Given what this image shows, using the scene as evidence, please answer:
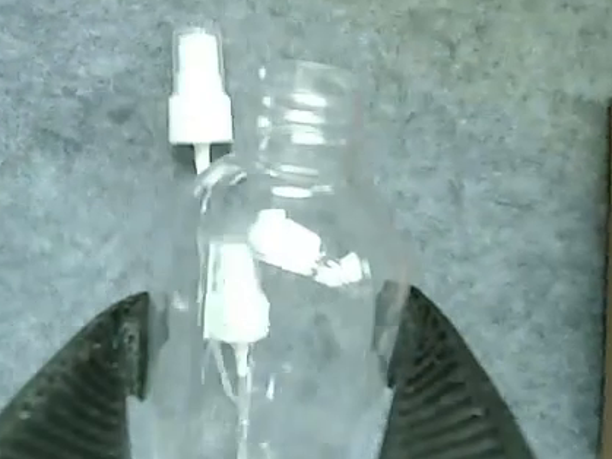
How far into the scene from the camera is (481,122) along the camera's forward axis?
0.249m

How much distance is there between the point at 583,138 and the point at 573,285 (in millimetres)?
57

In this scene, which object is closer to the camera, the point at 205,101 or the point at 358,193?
the point at 205,101

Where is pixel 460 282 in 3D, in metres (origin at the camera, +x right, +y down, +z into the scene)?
(0.060, 0.021, 0.259)

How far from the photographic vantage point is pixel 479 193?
0.253m

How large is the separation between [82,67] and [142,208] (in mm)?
57

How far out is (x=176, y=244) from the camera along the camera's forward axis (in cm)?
25.3

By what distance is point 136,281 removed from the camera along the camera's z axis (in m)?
0.254

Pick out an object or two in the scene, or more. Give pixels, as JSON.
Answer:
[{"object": "clear topless bottle", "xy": [294, 200]}]

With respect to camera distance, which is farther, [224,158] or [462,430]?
[224,158]

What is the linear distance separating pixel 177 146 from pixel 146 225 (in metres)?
0.033

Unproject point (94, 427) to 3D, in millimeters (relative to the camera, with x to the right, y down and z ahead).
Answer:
(-29, 27, 90)

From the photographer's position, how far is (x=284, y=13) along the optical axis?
0.785 ft

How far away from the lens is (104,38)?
0.238 metres

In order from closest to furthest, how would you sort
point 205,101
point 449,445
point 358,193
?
point 449,445 < point 205,101 < point 358,193

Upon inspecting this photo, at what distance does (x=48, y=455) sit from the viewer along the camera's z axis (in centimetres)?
8.3

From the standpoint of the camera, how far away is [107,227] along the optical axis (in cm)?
25.0
